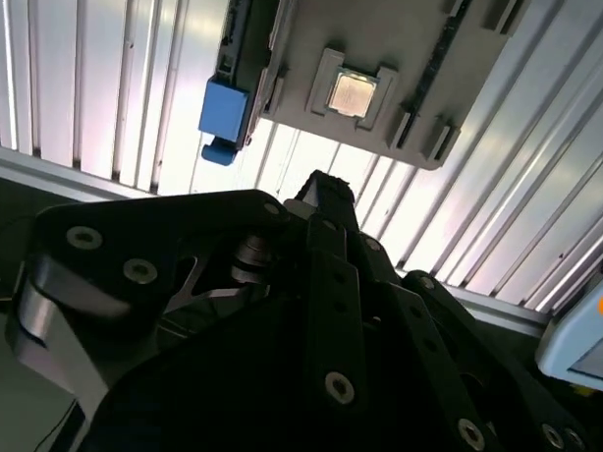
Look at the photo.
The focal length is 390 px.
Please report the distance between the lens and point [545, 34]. 30.8 cm.
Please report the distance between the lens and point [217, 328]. 7.6 cm.
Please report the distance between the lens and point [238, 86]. 19.0 cm.
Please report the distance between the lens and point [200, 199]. 10.4 cm.
